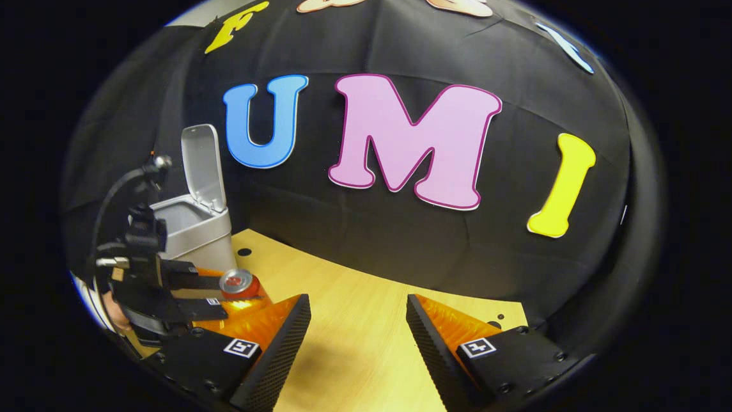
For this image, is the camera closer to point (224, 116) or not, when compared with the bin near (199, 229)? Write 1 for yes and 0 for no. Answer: 0
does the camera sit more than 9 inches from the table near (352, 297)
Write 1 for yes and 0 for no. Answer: 1
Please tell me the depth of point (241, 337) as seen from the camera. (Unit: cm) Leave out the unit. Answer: 7.0
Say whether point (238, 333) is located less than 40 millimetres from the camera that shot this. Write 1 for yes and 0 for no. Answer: 0
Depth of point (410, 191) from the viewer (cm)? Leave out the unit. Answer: 43.8
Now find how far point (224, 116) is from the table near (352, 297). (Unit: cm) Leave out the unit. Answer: 77.9
